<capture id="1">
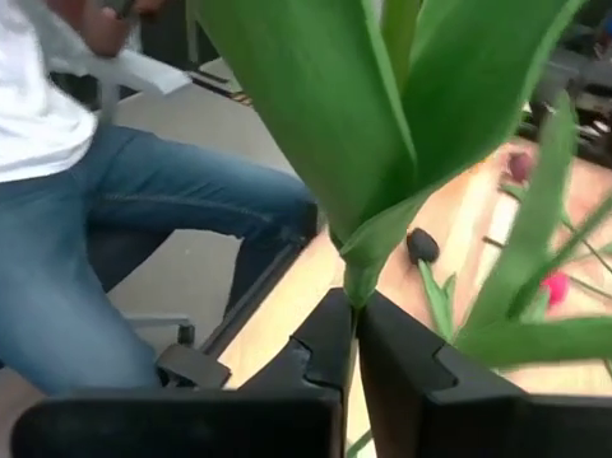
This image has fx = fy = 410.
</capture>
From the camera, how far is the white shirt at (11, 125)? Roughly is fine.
Around 68 cm
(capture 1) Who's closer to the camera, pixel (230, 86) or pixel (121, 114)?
Pixel (121, 114)
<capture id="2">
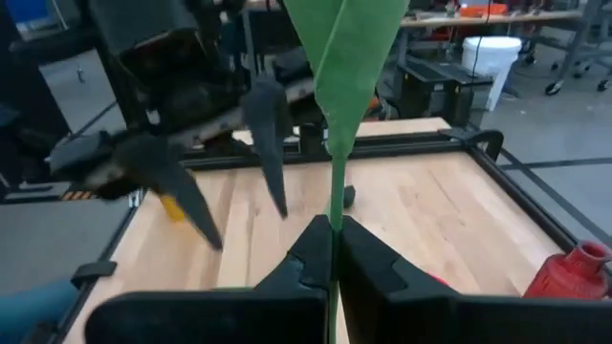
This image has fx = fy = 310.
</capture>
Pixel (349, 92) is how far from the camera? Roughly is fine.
Around 8 cm
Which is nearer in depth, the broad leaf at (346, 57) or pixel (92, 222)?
The broad leaf at (346, 57)
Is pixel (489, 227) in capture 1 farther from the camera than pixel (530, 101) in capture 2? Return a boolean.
False
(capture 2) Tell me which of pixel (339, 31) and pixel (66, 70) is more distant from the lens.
Pixel (66, 70)
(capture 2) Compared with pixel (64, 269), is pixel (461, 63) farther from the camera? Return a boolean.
True
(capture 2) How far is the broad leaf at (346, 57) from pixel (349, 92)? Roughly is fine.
Around 1 cm
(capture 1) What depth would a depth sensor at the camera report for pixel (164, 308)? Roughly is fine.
Around 126 cm
